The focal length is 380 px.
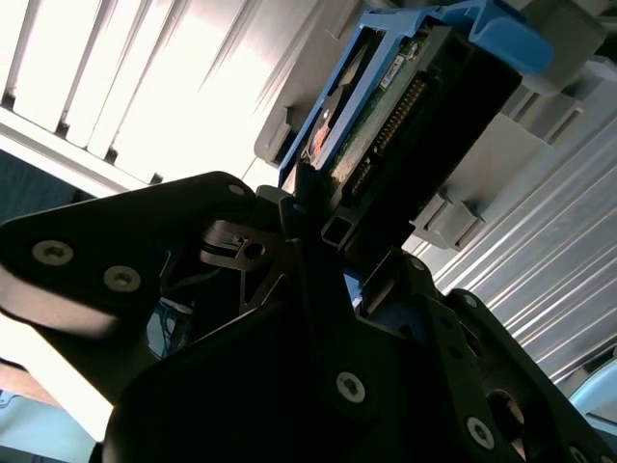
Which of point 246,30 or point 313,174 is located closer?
point 313,174

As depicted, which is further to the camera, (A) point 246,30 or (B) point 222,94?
(B) point 222,94

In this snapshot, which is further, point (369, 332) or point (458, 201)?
point (458, 201)

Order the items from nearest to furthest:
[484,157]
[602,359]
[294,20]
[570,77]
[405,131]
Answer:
[405,131] → [570,77] → [294,20] → [484,157] → [602,359]

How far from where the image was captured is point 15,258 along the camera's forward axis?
66mm

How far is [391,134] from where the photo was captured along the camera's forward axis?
11.3 centimetres

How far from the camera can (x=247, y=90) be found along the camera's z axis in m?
0.29

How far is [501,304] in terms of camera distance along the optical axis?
1.356 feet

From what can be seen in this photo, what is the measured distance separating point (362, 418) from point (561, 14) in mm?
161

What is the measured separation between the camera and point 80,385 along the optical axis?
0.07 meters

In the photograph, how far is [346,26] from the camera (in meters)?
0.25

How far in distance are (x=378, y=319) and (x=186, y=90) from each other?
0.24m

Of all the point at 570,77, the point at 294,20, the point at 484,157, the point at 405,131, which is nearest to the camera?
the point at 405,131

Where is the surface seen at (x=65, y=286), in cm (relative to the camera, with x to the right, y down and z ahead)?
(-4.2, 1.0, 6.6)

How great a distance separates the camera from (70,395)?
68mm

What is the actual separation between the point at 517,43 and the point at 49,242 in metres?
0.12

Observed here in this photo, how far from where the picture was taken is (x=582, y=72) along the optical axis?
27.6 centimetres

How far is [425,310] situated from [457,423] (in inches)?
1.26

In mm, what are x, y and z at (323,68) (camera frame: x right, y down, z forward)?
(11, -114, 271)

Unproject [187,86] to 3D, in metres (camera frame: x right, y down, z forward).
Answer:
(-0.091, -0.108, 0.286)

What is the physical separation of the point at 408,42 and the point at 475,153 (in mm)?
212

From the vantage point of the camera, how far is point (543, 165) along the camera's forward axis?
32.7 centimetres

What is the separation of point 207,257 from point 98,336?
0.137 ft
